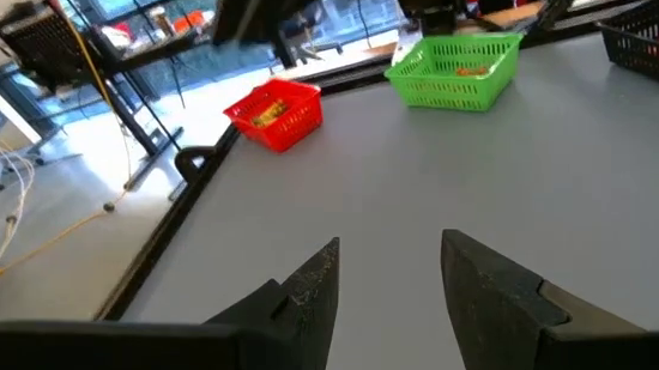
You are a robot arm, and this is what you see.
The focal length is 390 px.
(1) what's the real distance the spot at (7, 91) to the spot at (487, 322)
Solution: Approximately 4.686 m
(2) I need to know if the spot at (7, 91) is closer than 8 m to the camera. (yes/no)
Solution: Yes
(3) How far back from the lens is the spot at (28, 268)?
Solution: Approximately 2.374 m
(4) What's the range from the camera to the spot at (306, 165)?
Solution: Approximately 0.533 m
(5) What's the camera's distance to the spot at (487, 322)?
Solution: Approximately 0.074 m
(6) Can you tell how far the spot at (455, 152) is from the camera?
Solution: Approximately 0.441 m
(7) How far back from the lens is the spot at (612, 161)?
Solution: Approximately 0.348 m
